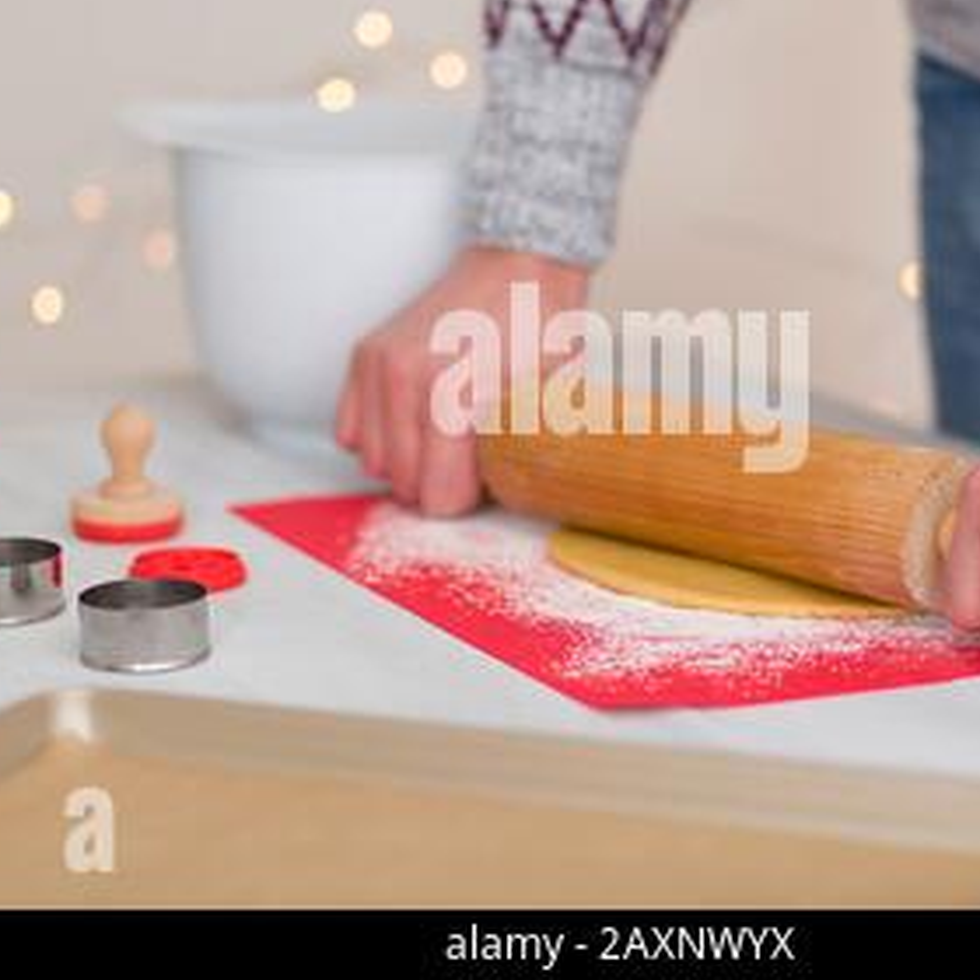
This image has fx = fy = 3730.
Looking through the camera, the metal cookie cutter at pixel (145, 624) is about 1.66 m away.
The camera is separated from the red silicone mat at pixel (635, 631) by 1.72 m.
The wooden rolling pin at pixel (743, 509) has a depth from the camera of 1.78 m.
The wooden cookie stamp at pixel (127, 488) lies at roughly 1.89 m from the camera.
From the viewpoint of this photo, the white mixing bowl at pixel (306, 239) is 2.04 m away.
